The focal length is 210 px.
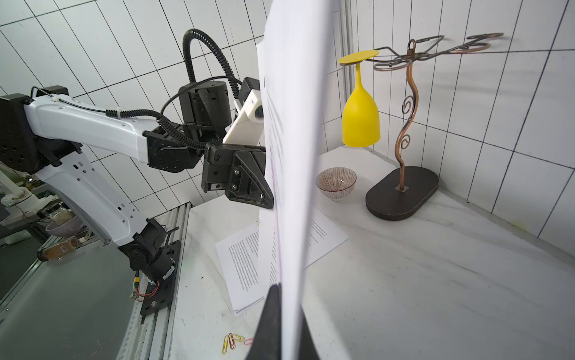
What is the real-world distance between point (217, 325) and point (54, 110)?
443 millimetres

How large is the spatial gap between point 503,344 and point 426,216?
0.791 feet

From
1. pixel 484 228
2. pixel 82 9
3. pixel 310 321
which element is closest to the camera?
pixel 310 321

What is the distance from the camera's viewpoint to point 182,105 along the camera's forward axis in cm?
30.8

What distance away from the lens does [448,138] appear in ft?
1.717

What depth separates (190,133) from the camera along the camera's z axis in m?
0.323

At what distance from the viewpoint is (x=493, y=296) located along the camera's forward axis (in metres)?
0.352

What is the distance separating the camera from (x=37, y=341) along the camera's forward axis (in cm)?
46.2

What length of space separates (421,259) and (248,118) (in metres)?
0.423

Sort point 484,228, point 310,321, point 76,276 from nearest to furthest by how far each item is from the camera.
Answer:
point 310,321 < point 484,228 < point 76,276

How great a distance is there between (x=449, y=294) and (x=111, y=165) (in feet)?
3.037

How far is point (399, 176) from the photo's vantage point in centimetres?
60.6

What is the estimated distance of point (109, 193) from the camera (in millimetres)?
409

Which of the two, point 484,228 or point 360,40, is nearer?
point 484,228

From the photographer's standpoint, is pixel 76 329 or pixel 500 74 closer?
pixel 500 74

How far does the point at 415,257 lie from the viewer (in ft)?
1.418

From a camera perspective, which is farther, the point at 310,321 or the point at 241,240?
the point at 241,240

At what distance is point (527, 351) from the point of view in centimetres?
29.6

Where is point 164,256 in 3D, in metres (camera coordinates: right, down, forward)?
(-0.311, 0.179, 0.510)

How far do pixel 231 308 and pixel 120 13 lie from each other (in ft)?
2.407

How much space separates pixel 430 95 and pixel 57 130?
30.33 inches

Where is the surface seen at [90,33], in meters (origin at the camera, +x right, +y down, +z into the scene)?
(-0.513, -0.355, 0.516)

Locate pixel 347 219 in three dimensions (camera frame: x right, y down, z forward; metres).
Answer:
(0.156, 0.097, 0.551)
